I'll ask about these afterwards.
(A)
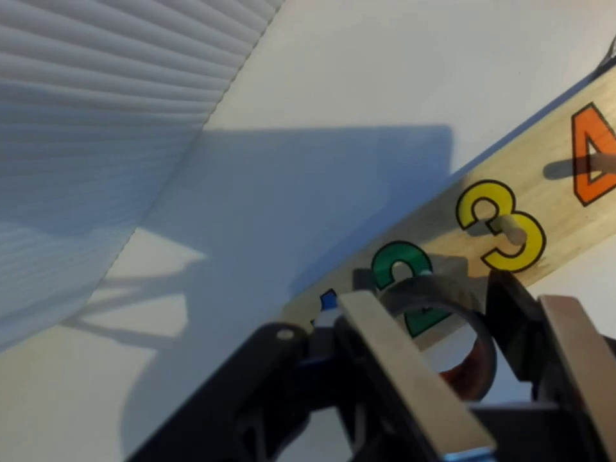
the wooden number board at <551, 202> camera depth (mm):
182
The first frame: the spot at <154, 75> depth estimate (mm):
168
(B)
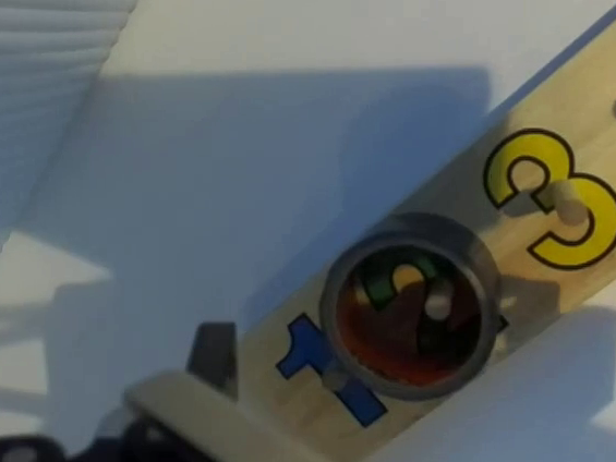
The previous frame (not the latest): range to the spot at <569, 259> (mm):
184
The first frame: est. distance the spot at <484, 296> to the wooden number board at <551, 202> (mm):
47
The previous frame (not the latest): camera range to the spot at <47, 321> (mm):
246
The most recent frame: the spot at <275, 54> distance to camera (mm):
239
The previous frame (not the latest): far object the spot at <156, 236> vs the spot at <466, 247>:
spot at <156, 236>
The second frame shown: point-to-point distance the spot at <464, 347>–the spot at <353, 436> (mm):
52
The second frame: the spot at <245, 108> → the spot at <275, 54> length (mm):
19
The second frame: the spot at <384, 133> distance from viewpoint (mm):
236
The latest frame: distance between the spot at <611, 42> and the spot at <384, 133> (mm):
66
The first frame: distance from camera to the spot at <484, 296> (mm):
195
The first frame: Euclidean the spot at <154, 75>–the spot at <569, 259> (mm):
173
